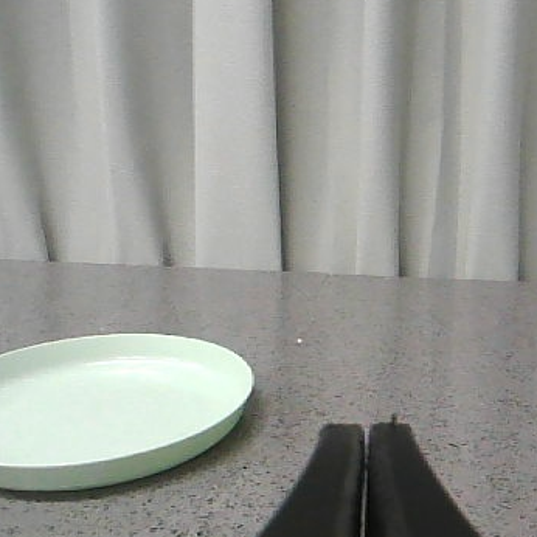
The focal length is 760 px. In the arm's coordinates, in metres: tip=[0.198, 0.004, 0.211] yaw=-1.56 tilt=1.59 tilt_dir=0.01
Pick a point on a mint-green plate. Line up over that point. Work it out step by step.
Mint-green plate: at (92, 412)
Where the gripper would land: below the image
Error right in the image ≈ -0.149 m
Error up in the image ≈ 0.285 m
Image right, in the arm's axes = (cos(yaw), sin(yaw)) = (cos(-1.56), sin(-1.56)) = (0.011, -1.000)
Image up, in the arm's axes = (-sin(yaw), cos(yaw)) = (1.000, 0.011)
Move = error right · image right + error up · image up = -0.149 · (0.011, -1.000) + 0.285 · (1.000, 0.011) = (0.283, 0.152) m
New position = tip + move = (0.198, 0.004) + (0.283, 0.152) = (0.481, 0.156) m
Distance to move = √(0.283² + 0.152²) = 0.321 m
Lined up before moving (within 0.02 m)? 0.321 ≥ 0.02, so no
